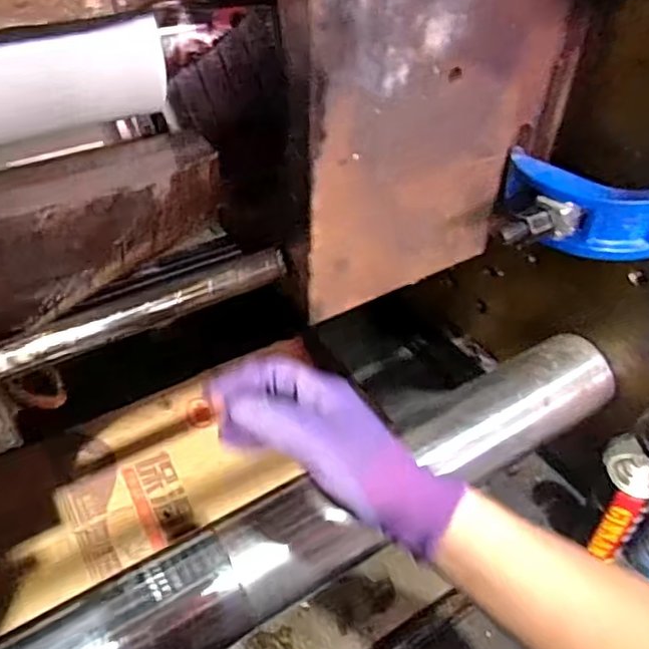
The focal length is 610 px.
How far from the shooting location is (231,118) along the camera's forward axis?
915 millimetres

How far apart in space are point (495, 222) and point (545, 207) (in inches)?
4.12

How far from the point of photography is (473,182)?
2.298ft

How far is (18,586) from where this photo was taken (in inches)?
43.30

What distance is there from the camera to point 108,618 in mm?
561

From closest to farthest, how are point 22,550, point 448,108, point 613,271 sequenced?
point 448,108 → point 613,271 → point 22,550

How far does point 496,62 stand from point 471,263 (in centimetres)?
40.6

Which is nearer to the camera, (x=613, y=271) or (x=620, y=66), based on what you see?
(x=620, y=66)

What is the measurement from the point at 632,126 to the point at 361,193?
0.318m

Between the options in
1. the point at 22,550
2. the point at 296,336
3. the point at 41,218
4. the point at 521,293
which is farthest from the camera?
the point at 296,336

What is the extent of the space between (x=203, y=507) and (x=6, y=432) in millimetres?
733

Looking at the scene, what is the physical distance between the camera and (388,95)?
1.834 feet

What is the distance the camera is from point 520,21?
0.588 metres

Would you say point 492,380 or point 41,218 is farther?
point 492,380

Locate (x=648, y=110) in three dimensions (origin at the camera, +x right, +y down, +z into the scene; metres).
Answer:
(0.347, -0.229, 0.638)

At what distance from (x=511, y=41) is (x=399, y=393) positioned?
2.512 ft

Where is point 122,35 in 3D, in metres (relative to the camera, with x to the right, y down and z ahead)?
(-0.191, -0.277, 0.581)

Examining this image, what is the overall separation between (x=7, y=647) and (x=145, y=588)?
0.383 ft

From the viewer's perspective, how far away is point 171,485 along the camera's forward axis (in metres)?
1.238

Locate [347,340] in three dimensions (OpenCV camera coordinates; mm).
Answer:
(51, 30, 1278)

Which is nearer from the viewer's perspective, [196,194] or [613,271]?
[196,194]

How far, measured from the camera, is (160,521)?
1209 millimetres

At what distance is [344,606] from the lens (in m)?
0.796
